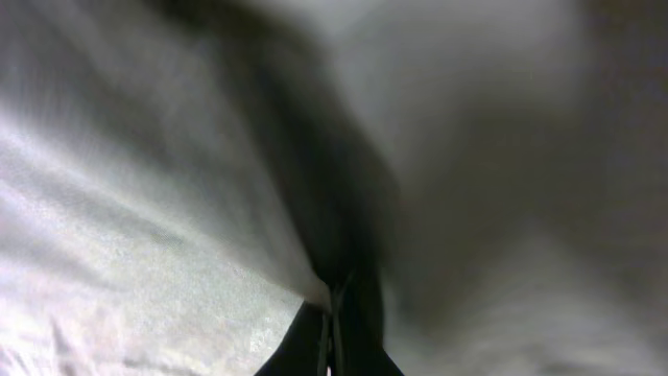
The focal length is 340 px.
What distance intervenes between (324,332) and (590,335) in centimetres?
9.3

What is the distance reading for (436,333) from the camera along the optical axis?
0.400 feet

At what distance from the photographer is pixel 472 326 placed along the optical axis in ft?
0.39

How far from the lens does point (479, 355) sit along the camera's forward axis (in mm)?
118

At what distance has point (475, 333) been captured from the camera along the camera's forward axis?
11.9 centimetres

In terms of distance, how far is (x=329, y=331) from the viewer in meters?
0.07

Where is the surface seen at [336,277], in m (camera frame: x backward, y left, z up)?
(-0.129, -0.002, -0.035)

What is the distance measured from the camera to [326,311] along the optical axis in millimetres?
77

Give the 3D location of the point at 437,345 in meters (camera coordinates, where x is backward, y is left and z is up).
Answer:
(-0.122, -0.039, -0.057)

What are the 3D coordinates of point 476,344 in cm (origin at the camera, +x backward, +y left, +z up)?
(-11.9, -5.1, -5.6)

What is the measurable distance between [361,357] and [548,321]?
8.7 centimetres

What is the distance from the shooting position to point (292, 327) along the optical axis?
0.223ft

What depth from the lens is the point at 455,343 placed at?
0.395 feet

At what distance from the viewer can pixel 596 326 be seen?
106mm

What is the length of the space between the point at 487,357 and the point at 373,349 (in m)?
0.08
